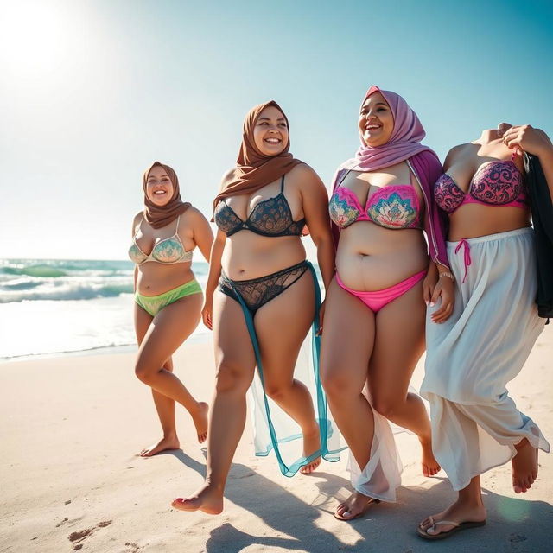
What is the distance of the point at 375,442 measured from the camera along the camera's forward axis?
9.46 feet

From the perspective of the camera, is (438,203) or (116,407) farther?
(116,407)

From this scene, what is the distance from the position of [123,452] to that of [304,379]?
166 centimetres

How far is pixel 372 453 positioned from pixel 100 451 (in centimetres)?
240

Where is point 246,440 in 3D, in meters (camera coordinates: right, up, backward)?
(-0.27, -1.49, -4.45)

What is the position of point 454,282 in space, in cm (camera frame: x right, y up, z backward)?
(100, -3, -273)

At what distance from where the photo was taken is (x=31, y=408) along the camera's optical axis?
515 cm

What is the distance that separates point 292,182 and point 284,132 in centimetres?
42

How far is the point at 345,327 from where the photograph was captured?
287cm

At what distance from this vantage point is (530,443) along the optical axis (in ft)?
8.78

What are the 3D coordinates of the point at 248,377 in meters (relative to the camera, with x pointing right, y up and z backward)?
(-0.17, -0.62, -3.02)

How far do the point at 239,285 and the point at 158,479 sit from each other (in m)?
1.56

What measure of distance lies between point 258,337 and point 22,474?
2.10m

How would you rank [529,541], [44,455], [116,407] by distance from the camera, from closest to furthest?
[529,541] < [44,455] < [116,407]

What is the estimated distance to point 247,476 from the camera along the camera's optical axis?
141 inches

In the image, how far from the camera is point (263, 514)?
2938 millimetres

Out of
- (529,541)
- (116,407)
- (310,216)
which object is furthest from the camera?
(116,407)

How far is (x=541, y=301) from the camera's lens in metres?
2.53

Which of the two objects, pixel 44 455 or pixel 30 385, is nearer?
pixel 44 455

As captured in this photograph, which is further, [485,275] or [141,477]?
[141,477]

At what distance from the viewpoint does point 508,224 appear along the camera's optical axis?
263cm

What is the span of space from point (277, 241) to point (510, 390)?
342 cm

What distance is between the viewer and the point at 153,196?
445cm
